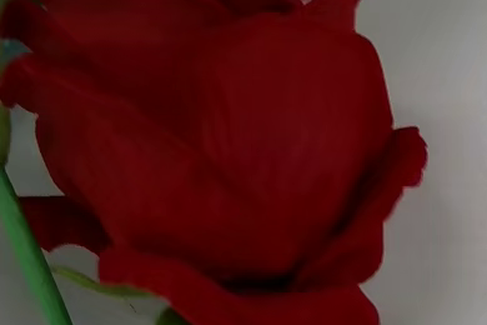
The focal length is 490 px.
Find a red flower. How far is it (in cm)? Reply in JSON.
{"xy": [256, 166], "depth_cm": 7.9}
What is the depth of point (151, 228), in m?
0.083
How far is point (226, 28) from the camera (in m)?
0.074
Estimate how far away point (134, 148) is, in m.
0.074
